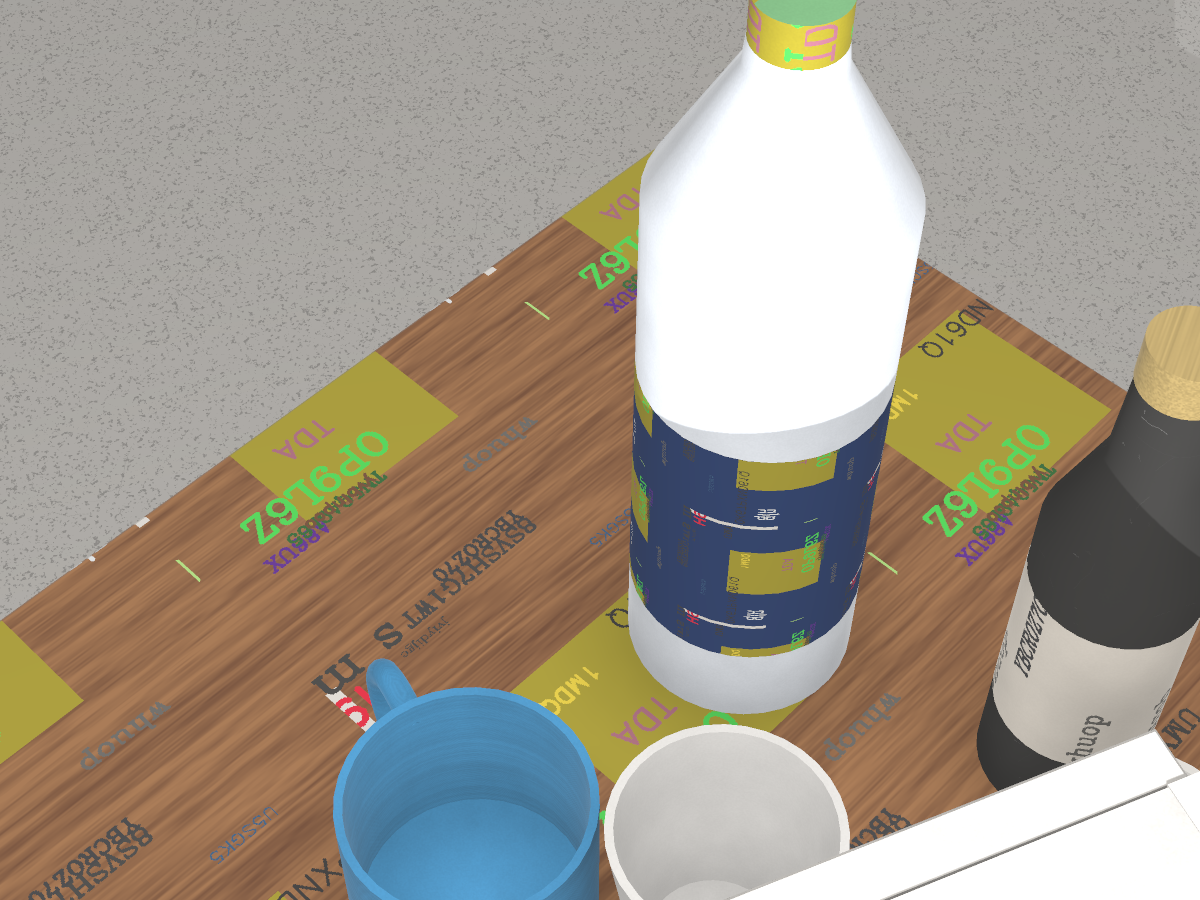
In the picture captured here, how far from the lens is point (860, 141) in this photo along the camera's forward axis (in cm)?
59.4

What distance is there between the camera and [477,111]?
1.94m

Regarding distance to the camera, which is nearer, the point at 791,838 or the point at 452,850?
the point at 791,838

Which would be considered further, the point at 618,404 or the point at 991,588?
the point at 618,404

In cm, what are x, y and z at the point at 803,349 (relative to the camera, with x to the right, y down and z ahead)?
(6.2, -3.0, 62.3)

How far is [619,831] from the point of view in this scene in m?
0.67

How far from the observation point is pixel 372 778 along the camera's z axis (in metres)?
0.71

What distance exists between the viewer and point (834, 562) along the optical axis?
0.72m

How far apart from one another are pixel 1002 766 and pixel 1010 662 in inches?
2.17

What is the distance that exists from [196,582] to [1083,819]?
44.6cm

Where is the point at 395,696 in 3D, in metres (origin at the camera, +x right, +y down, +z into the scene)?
(-0.071, 0.085, 0.712)

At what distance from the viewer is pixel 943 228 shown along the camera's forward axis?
1.84 m

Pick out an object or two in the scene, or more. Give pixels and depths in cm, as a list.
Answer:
- bottle (765,363): 62.8 cm

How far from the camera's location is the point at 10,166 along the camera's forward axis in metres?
1.89

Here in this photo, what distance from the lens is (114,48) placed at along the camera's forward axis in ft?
6.54

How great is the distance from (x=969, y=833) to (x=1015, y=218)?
1445 millimetres

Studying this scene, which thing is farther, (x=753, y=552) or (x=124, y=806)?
(x=124, y=806)

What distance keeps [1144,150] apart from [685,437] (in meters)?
1.36
